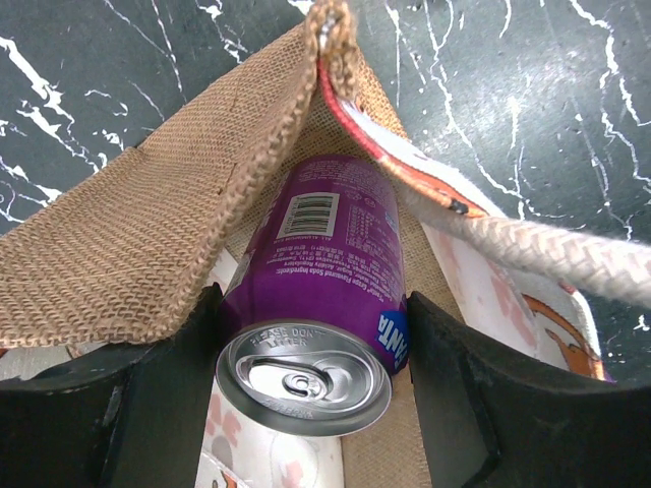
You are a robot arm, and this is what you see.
How long is a straight line from the fingertips to the purple soda can? Tell me briefly.
Around 41 millimeters, I'd say.

